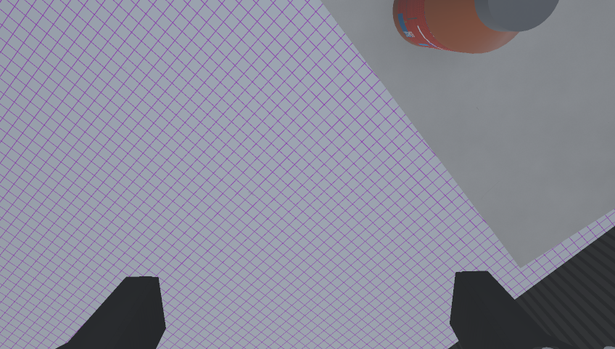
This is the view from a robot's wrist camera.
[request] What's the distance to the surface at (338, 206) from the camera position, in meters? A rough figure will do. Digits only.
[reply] 0.33
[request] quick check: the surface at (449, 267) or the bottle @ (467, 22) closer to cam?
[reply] bottle @ (467, 22)
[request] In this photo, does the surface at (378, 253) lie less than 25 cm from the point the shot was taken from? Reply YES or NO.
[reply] NO
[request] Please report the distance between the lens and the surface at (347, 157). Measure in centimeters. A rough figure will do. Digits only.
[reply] 31
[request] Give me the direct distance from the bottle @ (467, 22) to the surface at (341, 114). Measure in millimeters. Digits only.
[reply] 130
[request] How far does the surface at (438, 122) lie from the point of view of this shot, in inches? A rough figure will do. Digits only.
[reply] 12
